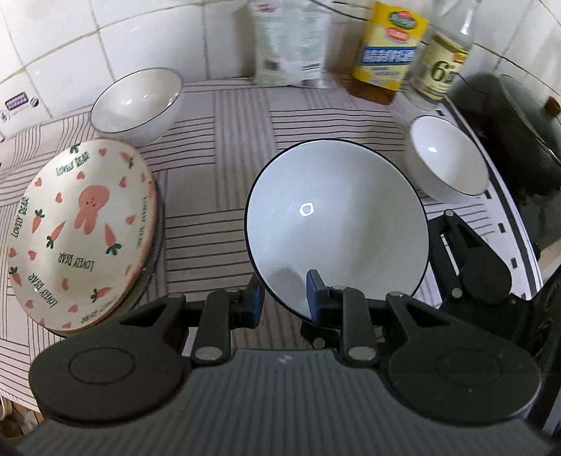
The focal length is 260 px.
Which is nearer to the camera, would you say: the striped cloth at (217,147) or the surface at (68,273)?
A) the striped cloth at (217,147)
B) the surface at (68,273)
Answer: B
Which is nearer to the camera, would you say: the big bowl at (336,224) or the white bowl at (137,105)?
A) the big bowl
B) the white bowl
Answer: A
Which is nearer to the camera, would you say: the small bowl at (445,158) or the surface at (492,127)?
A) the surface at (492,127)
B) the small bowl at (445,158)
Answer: B
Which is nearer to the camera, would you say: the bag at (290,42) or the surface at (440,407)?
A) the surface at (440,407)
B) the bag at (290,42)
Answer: A
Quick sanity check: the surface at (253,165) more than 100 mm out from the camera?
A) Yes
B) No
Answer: A
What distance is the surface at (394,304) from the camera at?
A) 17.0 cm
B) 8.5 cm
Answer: B
